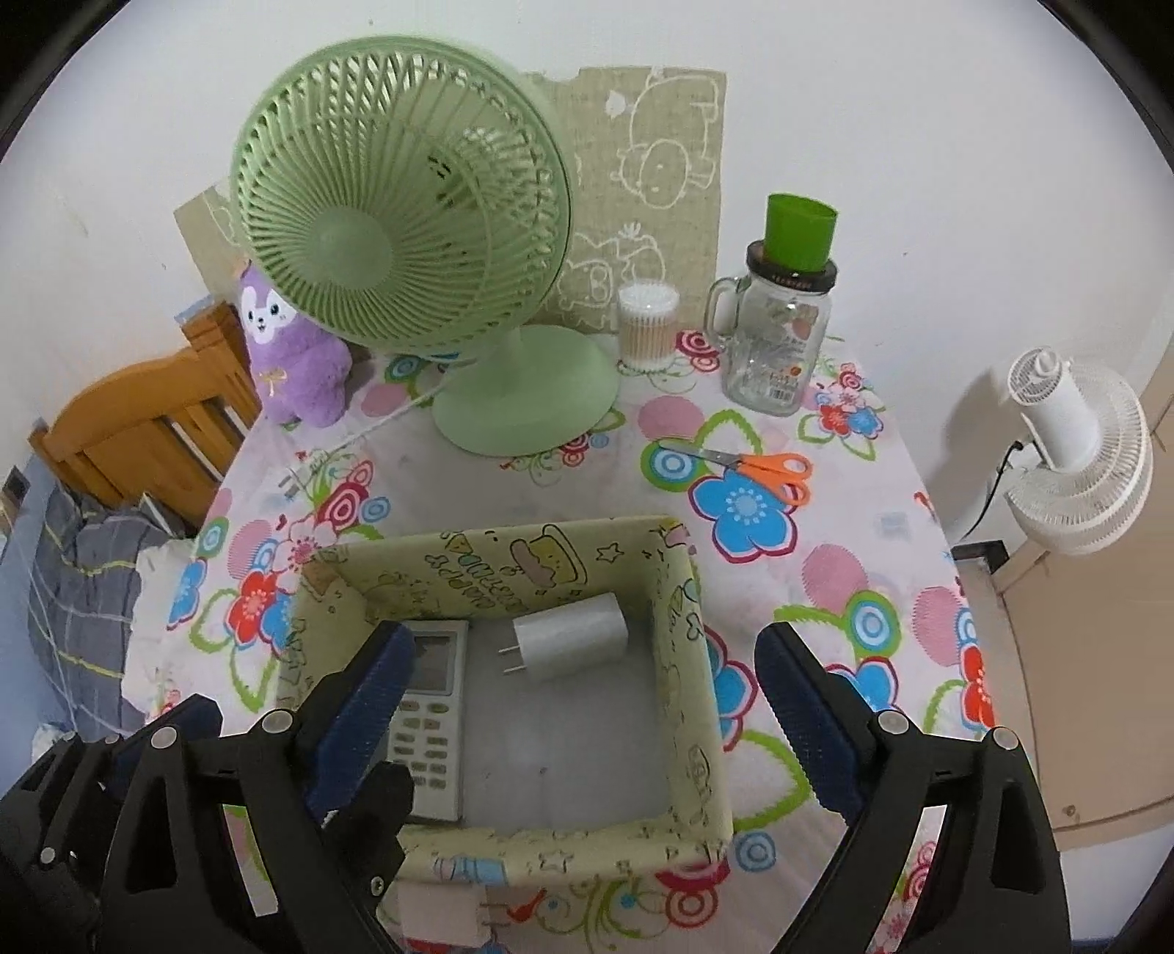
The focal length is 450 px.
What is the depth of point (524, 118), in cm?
14.2
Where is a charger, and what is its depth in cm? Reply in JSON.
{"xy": [573, 635], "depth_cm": 22.2}
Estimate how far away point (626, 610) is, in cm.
26.3
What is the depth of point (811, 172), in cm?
30.5
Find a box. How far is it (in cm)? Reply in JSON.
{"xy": [690, 705], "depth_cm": 16.4}
